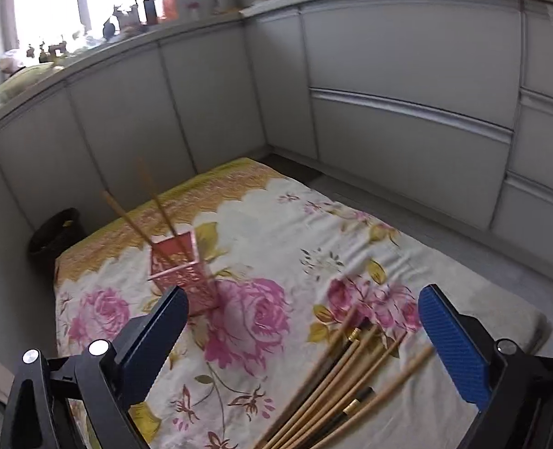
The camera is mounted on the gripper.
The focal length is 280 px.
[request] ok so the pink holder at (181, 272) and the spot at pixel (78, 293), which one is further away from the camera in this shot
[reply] The spot at pixel (78, 293).
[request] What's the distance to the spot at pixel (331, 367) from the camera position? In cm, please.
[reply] 30.2 cm.
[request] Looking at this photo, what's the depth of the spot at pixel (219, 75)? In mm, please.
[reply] 1114 mm.
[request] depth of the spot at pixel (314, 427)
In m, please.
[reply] 0.243 m.
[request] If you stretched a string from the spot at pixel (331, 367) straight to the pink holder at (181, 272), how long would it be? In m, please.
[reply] 0.220 m.
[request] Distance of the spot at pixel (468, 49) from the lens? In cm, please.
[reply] 45.2 cm.
